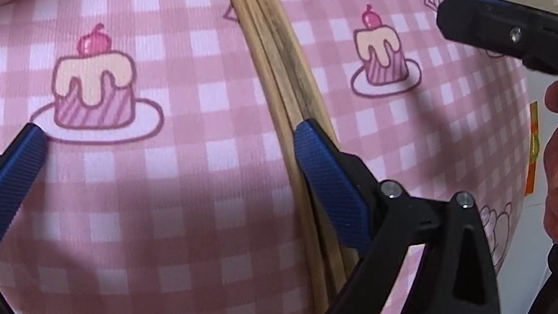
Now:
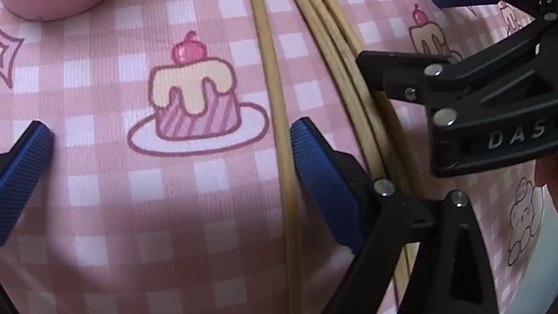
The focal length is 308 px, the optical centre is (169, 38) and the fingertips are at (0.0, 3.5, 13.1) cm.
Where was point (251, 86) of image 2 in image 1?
[151, 82]
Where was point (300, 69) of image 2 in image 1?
[207, 68]
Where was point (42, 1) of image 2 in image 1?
out of view
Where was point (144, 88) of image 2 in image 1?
[49, 76]
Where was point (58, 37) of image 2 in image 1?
out of view
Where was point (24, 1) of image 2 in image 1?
out of view
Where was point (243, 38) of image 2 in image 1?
[151, 32]
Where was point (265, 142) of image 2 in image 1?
[157, 140]
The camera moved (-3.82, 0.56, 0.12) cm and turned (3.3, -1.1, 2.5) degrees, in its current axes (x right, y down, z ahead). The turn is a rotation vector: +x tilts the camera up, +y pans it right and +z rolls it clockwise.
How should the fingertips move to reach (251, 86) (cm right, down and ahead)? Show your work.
Same point in image 1: (151, 82)
Lens distortion: small
With the camera's turn undone = (151, 82) rotated by (-3.3, 1.1, -2.5) degrees = (159, 101)
Disparity in x = 159 - 251 = -92 px
Pixels from centre = 159 - 169 = -10 px
Depth = (focal length · move right - pixels from centre · move ahead) / disparity = (308 · (-3.82) - (-10) · 0.12) / (-92) = (-1176.56 - (-1.2)) / (-92) = -1175.36 / (-92) = 12.8 cm
Right of the camera = (x - centre x) · depth / focal length = (251 - 169) · 12.8 / 308 = 3.4 cm
Down from the camera = (y - centre y) · depth / focal length = (86 - 38) · 12.8 / 308 = 2.0 cm
From the fingertips = (right, down, depth) - fingertips = (3.4, 2.0, 12.8) - (0.0, 3.5, 13.1) = (3.4, -1.5, -0.3) cm
Between the fingers? maybe
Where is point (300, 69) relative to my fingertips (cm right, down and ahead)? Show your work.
Same point in image 1: (207, 68)
Lens distortion: too large to triangulate
Estimated depth ≈ 12.7 cm
Right of the camera ≈ 5.8 cm
Down from the camera ≈ 1.4 cm
From the fingertips = (right, down, depth) - fingertips = (5.8, 1.4, 12.7) - (0.0, 3.5, 13.1) = (5.8, -2.1, -0.4) cm
Between the fingers? no
